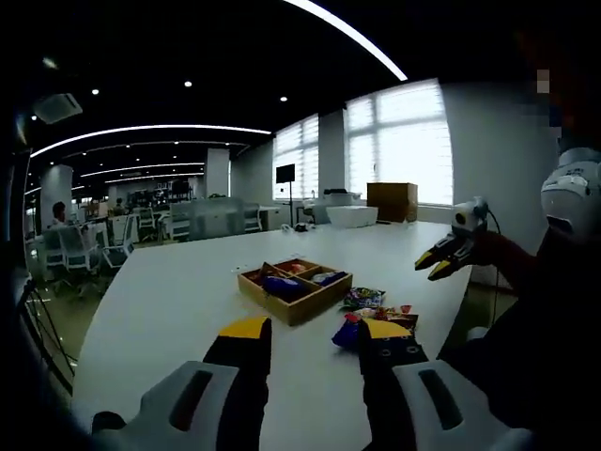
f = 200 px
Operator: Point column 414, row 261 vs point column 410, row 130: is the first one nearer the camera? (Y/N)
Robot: Y
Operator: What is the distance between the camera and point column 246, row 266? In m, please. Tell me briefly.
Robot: Its depth is about 0.64 metres.
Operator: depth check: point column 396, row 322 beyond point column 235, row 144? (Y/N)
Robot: N
